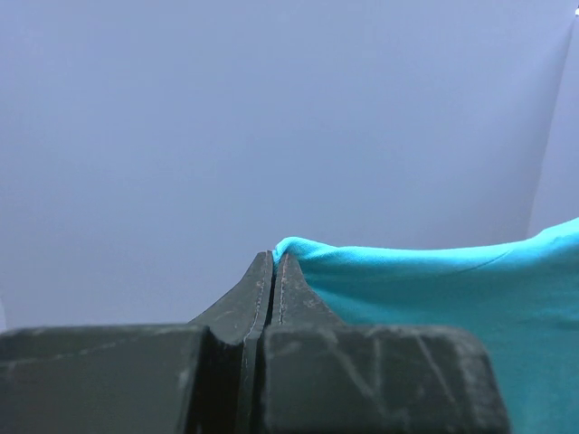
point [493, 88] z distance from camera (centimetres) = 80.3
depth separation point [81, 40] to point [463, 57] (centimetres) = 20.7
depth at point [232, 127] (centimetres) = 65.4
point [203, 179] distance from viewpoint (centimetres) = 66.3
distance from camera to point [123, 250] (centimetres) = 65.1
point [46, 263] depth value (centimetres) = 61.7
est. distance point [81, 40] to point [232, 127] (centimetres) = 26.9
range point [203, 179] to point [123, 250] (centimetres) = 19.6
